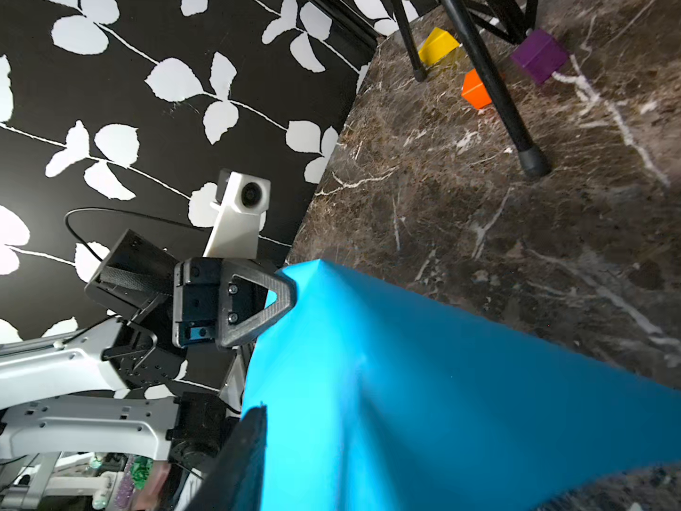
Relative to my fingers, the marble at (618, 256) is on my right.
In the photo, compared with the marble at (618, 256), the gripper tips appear lower.
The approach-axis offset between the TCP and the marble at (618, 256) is 0.118 m.
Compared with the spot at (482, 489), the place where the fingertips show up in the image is higher.
